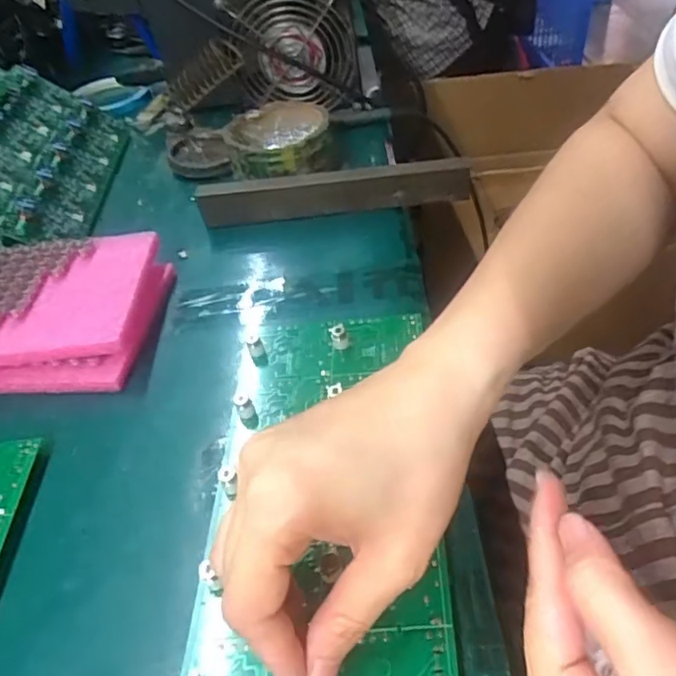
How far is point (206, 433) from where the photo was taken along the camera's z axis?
0.34 m

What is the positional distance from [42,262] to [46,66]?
38.1cm

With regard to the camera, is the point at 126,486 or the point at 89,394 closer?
the point at 126,486

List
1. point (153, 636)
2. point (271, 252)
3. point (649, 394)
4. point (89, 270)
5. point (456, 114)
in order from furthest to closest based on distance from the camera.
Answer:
point (456, 114) → point (271, 252) → point (89, 270) → point (649, 394) → point (153, 636)

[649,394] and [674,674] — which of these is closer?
[674,674]

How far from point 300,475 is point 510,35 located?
1275 millimetres

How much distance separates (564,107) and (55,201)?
3.364 feet

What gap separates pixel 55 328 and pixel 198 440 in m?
0.12

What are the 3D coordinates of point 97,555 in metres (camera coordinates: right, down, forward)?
(-0.115, 0.105, 0.292)

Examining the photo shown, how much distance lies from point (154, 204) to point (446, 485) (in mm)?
406

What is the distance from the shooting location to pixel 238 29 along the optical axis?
531mm

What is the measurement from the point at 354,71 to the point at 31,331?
393 millimetres

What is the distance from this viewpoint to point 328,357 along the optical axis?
35.0cm

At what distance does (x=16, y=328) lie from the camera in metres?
0.37

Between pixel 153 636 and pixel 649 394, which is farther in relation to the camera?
pixel 649 394

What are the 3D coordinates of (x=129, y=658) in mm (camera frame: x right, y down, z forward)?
(-87, 134, 254)

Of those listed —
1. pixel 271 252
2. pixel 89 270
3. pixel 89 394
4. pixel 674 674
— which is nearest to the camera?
pixel 674 674

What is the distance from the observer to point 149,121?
0.63 meters

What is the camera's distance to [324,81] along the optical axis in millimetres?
561

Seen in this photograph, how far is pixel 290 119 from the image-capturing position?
534 mm

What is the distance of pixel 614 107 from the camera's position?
12.82 inches

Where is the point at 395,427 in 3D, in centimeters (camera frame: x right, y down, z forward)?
(2.1, 3.1, 20.4)

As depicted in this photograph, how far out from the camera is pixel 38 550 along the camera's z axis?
0.30m
